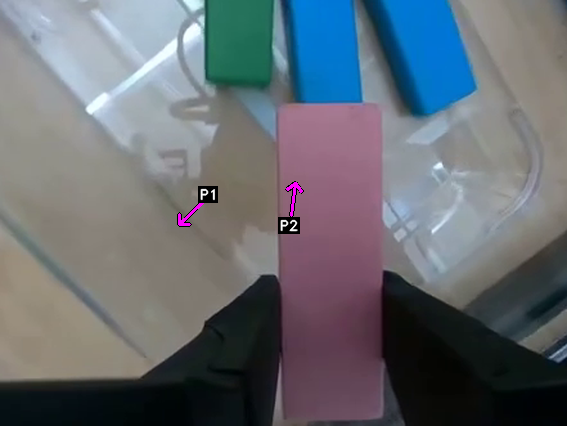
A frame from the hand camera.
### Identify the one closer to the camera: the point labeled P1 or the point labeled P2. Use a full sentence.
Of the point labeled P1 and the point labeled P2, the camera is closer to the point labeled P2.

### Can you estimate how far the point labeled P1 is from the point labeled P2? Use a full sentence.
distance from the point labeled P2 to the point labeled P1 is roughly 10.0 cm

